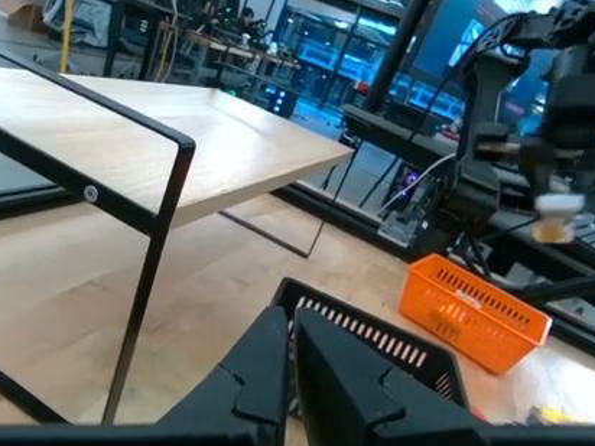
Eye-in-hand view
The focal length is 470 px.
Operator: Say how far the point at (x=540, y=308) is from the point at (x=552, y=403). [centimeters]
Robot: 25.0 cm.
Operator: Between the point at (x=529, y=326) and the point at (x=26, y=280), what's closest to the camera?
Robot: The point at (x=26, y=280).
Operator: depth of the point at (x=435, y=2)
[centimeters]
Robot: 108.7 cm.
